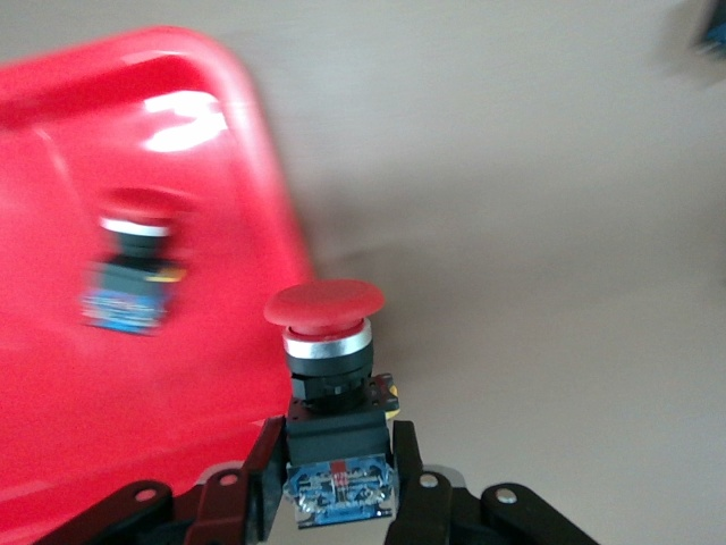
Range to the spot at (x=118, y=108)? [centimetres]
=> 24.1 centimeters
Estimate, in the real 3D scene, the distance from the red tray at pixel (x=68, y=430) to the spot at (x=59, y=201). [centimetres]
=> 15.2 centimeters
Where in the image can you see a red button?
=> (x=329, y=351)
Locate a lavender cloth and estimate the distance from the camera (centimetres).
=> not in this picture
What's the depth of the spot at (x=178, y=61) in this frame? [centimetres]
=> 21.8 centimeters
